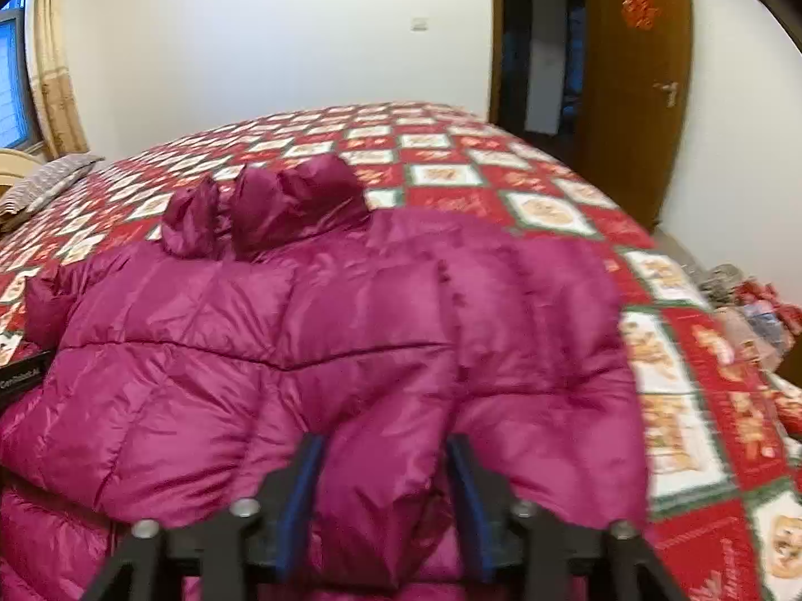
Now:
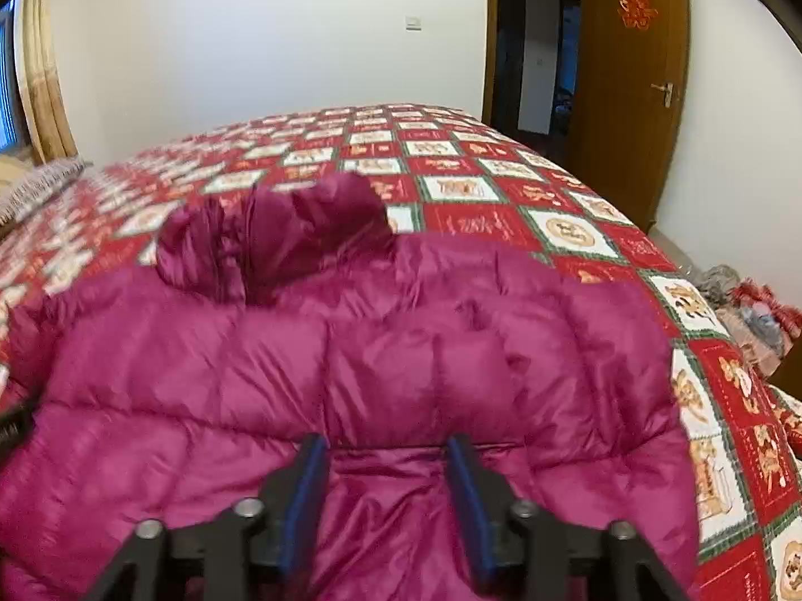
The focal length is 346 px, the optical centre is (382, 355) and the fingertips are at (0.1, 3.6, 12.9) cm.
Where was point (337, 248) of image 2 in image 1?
[318, 220]
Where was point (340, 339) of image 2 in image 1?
[303, 282]
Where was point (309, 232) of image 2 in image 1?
[292, 205]
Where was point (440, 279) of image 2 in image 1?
[406, 243]
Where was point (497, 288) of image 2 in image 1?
[454, 246]
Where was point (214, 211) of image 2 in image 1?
[211, 188]
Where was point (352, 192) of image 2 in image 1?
[331, 171]
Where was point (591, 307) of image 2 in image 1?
[540, 258]
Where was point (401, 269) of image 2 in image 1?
[373, 238]
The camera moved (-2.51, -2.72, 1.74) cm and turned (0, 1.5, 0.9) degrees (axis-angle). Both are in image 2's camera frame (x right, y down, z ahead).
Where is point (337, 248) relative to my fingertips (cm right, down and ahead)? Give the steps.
Same point in image 1: (318, 220)
Lens distortion: too large to triangulate
Depth by eye: about 21.1 cm
Right of the camera: about -2.9 cm
Down from the camera: about -6.8 cm
Offset = (right, down, depth) - fingertips = (-2.9, -6.8, 21.1) - (0.1, 3.6, 12.9) = (-3.0, -10.4, 8.2) cm
Between the fingers? no
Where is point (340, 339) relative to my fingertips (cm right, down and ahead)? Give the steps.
Same point in image 1: (303, 282)
Lens distortion: small
With the camera's turn undone = (303, 282) rotated by (0, -1.5, -0.9) degrees = (292, 283)
Shift in y = 283 - 339 = -56 px
Pixels from centre = 283 - 355 = -72 px
Depth = (focal length * move down - pixels from centre * move ahead) / shift = (346 * (-2.72) - (-72) * 1.74) / (-56) = (-941.12 - (-125.28)) / (-56) = -815.84 / (-56) = 14.6 cm
Right of the camera = (x - centre x) * depth / focal length = (340 - 382) * 14.6 / 346 = -1.8 cm
Down from the camera = (y - centre y) * depth / focal length = (339 - 355) * 14.6 / 346 = -0.7 cm
Offset = (right, down, depth) - fingertips = (-1.8, -0.7, 14.6) - (0.1, 3.6, 12.9) = (-1.9, -4.3, 1.7) cm
Between the fingers? no
